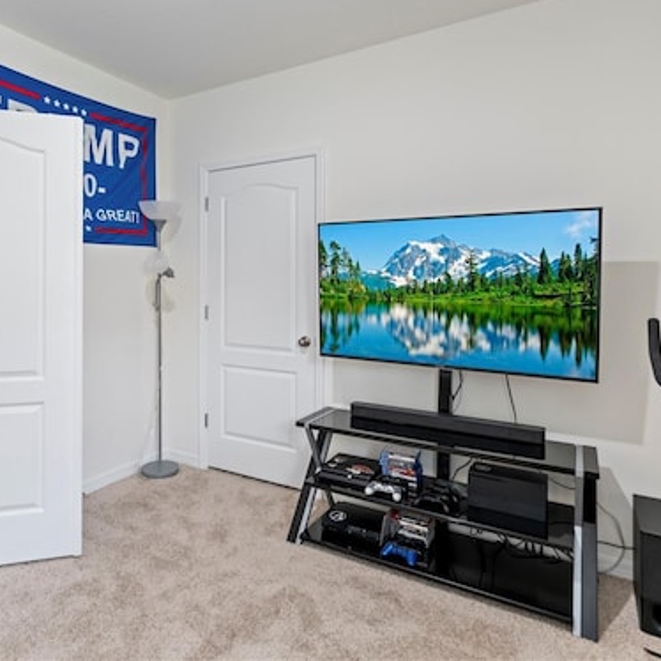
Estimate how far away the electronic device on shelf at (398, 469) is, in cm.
245.7
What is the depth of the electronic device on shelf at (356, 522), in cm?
259.8
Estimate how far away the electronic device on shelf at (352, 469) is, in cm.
256.1
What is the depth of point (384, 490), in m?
2.384
